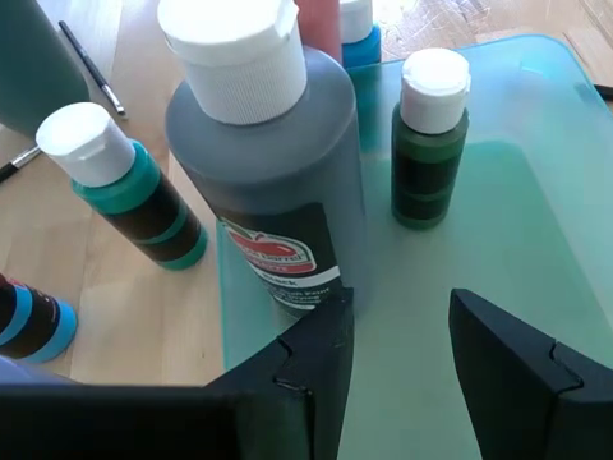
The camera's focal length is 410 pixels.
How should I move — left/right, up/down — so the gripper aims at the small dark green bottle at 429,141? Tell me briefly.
The offset is 1.8 cm to the right and 3.2 cm up.
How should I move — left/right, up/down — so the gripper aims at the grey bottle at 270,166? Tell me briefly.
The offset is 3.2 cm to the left and 3.7 cm up.
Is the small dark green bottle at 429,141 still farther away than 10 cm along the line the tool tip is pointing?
no
